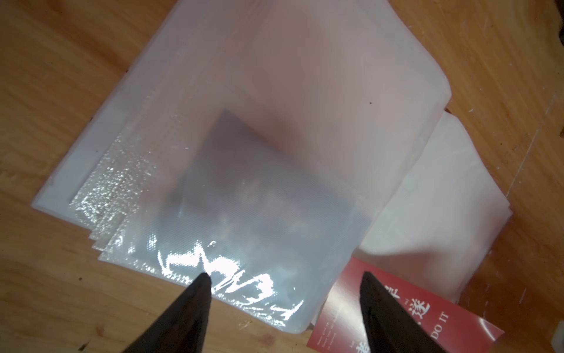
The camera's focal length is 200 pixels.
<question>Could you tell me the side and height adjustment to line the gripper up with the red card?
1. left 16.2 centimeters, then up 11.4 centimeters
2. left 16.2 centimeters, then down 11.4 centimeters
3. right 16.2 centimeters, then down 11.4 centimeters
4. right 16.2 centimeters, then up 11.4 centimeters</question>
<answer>3</answer>
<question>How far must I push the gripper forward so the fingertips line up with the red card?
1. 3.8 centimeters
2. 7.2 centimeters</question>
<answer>1</answer>
